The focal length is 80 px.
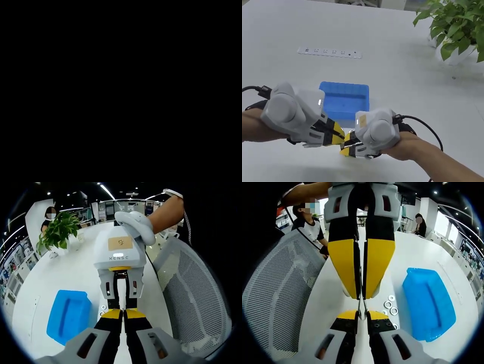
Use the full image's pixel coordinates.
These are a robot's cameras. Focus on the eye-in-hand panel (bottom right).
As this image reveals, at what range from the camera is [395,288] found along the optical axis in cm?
19.1

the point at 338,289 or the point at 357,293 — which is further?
the point at 338,289

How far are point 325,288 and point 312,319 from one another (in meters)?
0.084

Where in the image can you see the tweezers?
[364, 306]

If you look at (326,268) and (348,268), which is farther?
(326,268)

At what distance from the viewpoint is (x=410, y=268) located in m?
0.166

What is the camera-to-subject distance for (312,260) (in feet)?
0.710

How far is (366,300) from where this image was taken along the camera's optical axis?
16.7cm

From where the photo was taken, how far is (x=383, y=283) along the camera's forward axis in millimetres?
203

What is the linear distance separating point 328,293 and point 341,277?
138 mm

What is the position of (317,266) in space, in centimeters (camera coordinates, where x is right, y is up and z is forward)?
(-15.5, 2.6, 23.5)

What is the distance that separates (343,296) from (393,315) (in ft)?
0.382

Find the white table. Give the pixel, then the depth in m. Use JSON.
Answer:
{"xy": [410, 254], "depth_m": 0.323}

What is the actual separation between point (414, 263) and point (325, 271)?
1.078 ft

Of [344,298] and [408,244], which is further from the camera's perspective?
[408,244]

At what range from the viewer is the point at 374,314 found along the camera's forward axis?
0.090 metres

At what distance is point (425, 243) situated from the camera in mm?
504

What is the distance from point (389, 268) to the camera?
0.801 feet

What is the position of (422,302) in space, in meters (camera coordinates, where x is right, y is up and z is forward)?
(0.154, -0.071, 0.157)
